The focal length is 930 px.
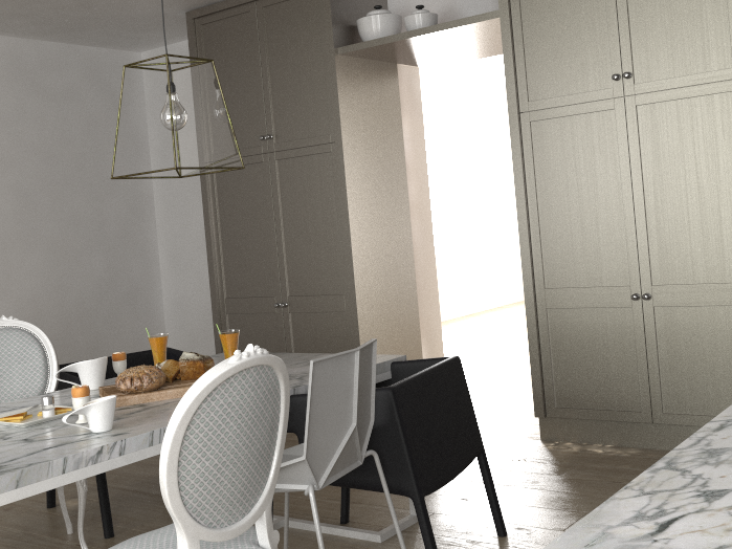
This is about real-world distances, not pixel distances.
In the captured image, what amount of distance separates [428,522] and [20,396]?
1.63m

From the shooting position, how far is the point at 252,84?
510 cm

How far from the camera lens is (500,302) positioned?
34.3ft

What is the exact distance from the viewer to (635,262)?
3.95m

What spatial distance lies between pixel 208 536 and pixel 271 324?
3311mm

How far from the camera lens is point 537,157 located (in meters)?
4.16

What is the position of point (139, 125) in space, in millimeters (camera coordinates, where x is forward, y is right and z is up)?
(6303, -1559, 1028)

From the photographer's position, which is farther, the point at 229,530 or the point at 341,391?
the point at 341,391

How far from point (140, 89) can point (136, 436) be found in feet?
14.7

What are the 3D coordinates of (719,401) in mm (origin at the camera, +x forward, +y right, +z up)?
(3819, 1418, -508)

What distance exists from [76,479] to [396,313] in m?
3.06

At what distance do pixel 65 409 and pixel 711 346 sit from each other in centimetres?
253

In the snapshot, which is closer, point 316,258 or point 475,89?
point 316,258

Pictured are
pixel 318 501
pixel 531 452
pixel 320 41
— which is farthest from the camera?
pixel 320 41

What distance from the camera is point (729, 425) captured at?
1.35 meters

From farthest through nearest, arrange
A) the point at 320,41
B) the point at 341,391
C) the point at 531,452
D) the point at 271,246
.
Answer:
the point at 271,246 > the point at 320,41 > the point at 531,452 > the point at 341,391

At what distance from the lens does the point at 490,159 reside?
34.2 feet

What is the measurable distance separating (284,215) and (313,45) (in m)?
0.92

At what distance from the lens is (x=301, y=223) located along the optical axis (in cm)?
499

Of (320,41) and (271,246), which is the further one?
(271,246)

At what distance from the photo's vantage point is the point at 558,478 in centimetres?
369

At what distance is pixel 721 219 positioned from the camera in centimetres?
374

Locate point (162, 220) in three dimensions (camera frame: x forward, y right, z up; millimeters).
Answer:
(6356, -1404, 373)
